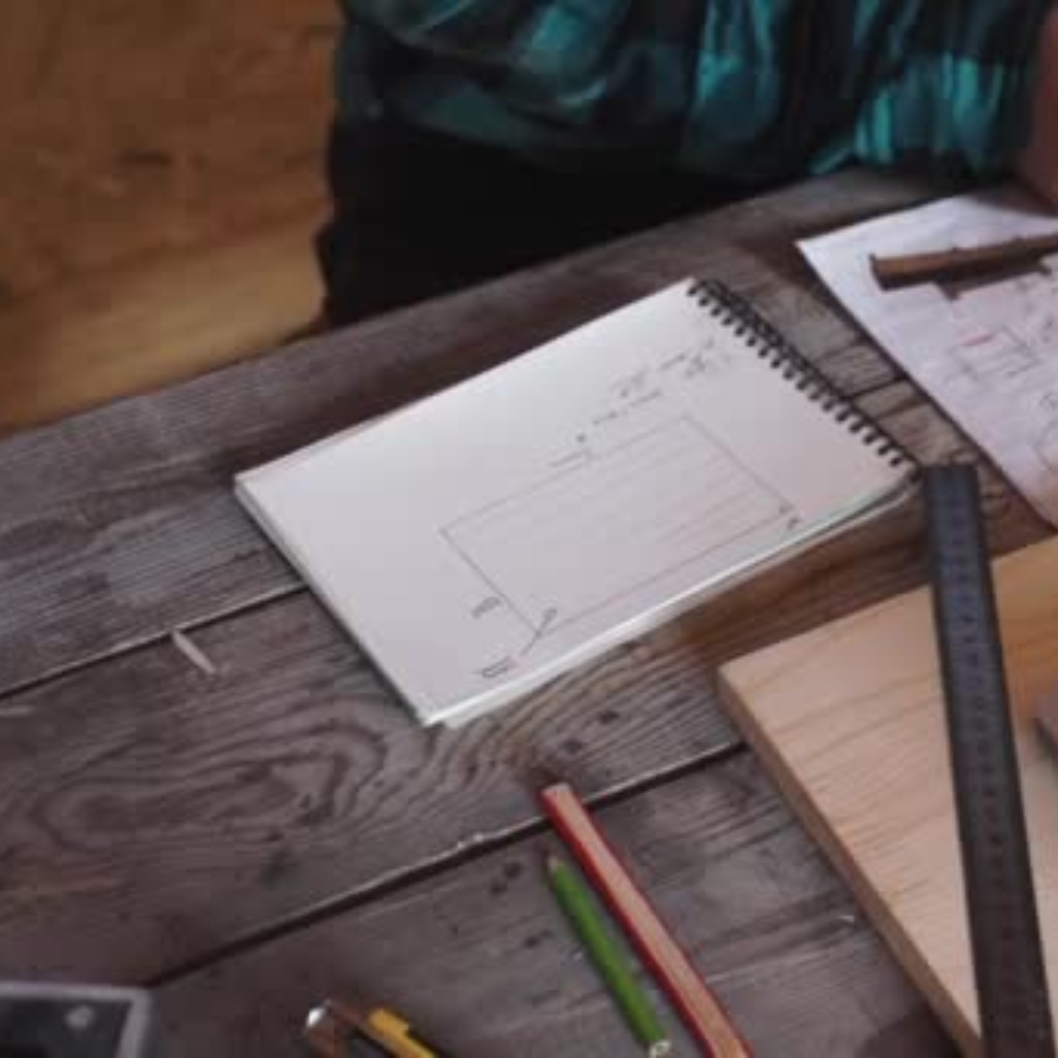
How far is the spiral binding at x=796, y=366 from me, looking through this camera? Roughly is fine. 111 cm.
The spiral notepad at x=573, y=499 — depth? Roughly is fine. 106 cm.
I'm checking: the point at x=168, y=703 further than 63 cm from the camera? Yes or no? Yes.
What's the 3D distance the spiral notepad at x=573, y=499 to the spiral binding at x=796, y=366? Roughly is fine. 11 cm.
